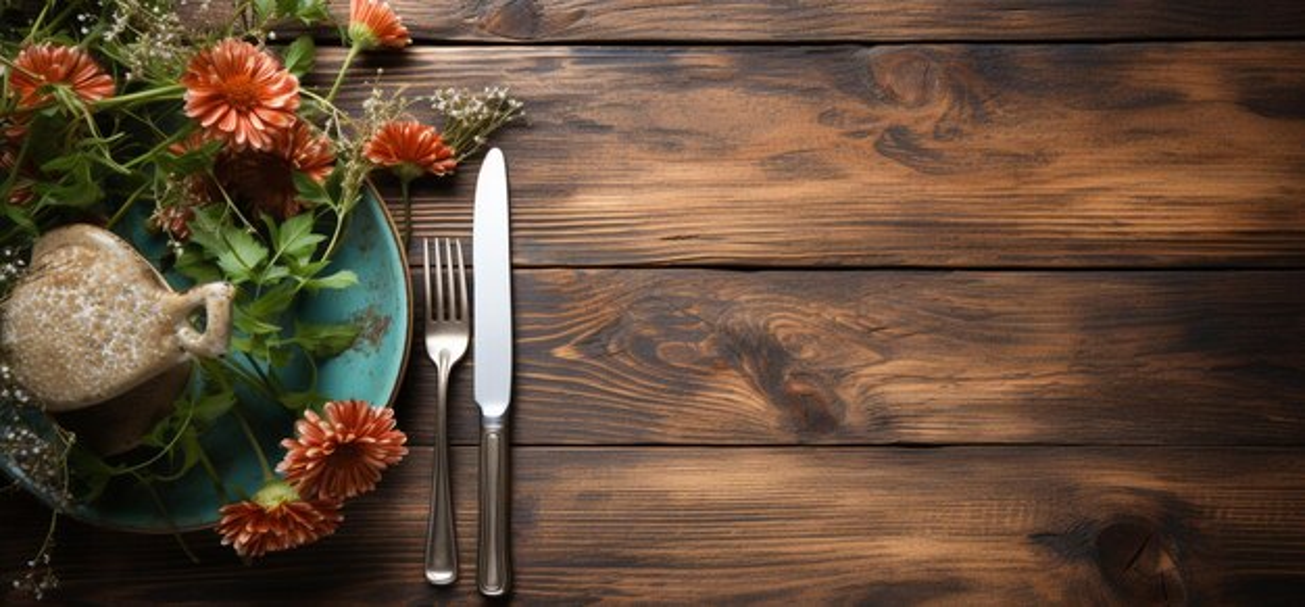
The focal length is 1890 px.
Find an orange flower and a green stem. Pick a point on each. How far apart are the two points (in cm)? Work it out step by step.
Orange flower: at (342, 449), depth: about 100.7 cm
Green stem: at (142, 96), depth: about 101.0 cm
Difference in the image plane: about 21.6 cm
Depth difference = 101.0 - 100.7 = 0.3 cm
Straight-line distance = sqrt(difference in the image plane^2 + depth difference^2) = sqrt(21.6^2 + 0.3^2) = 21.6 cm
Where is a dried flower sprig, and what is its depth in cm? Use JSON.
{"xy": [474, 115], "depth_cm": 109.4}
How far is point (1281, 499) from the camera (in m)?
1.092
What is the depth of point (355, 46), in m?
1.077
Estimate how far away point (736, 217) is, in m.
1.104
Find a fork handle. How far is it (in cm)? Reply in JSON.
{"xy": [440, 499], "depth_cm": 106.5}
